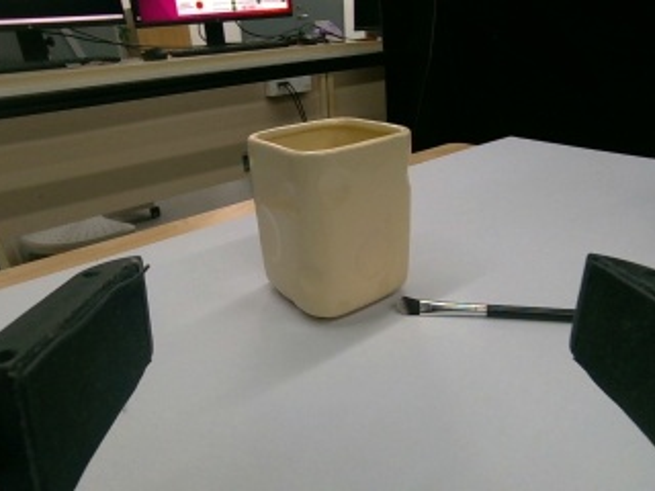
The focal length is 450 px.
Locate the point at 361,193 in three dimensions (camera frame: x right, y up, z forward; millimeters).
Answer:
(19, 29, 251)

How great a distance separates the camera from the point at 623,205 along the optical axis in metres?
0.420

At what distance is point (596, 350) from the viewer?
0.287 ft

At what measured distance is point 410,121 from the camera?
5.099ft

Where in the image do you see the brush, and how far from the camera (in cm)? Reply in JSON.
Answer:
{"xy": [488, 309], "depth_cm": 27.6}

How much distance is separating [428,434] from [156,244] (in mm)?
302

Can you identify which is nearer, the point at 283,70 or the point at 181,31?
the point at 283,70

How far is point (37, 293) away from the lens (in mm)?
339

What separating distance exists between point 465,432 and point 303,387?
0.264 ft

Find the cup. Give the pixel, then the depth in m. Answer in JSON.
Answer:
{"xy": [332, 215], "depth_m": 0.245}

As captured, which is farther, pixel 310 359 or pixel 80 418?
pixel 310 359

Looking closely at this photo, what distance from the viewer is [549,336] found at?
25.7cm

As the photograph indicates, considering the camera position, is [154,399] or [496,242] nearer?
[154,399]

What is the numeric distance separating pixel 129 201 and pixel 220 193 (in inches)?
19.47

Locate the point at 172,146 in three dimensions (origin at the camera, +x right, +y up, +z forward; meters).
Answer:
(-0.499, 0.320, 1.414)

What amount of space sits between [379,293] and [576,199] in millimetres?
268

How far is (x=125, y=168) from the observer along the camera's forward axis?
1356 mm

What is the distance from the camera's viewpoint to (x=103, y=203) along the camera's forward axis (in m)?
1.353

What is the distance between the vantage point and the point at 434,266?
1.109 feet
